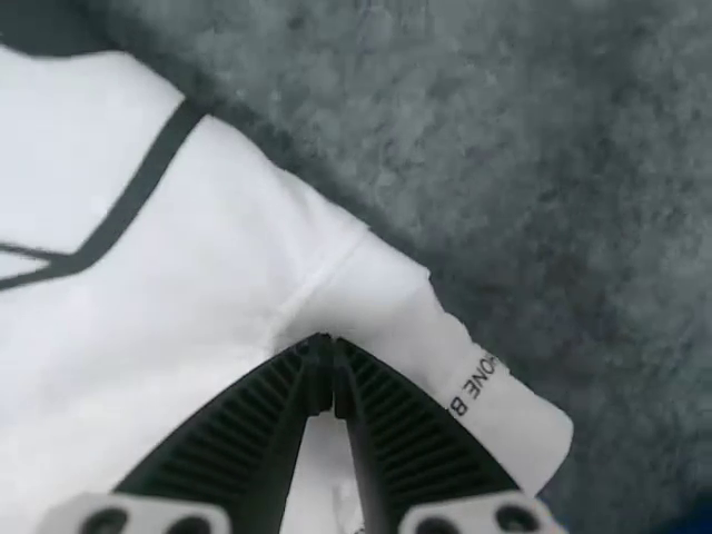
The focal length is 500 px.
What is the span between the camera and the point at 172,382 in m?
0.117

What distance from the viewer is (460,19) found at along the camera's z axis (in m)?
0.116

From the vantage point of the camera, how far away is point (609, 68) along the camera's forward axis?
12.6cm

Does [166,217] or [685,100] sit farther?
[685,100]

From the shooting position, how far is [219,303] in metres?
0.114

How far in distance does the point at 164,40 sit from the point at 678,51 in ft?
0.408

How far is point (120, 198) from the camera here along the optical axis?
0.343 ft

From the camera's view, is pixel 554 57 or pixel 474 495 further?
pixel 554 57

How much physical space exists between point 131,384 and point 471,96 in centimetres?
10.4

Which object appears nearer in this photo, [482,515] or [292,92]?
[482,515]

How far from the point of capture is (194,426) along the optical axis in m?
0.093

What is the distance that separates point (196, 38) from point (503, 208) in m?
0.081

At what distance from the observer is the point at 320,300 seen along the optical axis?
0.382 feet

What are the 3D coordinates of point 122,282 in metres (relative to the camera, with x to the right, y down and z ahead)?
(-0.053, 0.003, 0.109)

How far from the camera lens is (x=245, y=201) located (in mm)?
108

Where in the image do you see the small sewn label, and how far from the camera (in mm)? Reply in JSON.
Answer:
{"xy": [478, 384], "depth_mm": 123}

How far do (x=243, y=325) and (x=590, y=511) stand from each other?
116 millimetres

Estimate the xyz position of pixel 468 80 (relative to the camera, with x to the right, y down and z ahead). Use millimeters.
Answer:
(24, -44, 119)
